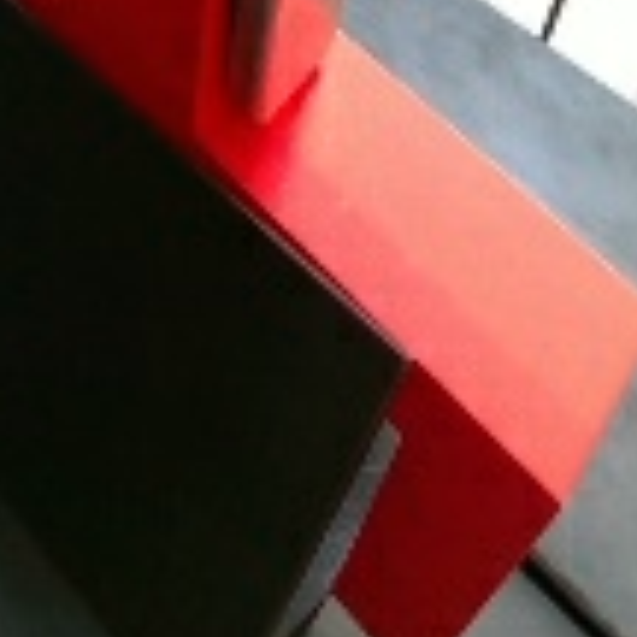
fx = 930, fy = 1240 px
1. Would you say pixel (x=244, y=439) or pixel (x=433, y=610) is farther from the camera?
Pixel (x=433, y=610)
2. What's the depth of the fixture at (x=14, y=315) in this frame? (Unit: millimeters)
Approx. 140mm
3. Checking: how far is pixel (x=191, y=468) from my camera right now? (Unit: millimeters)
Approx. 133mm
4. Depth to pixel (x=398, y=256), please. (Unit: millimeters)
Approx. 140mm
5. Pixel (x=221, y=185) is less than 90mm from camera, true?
No
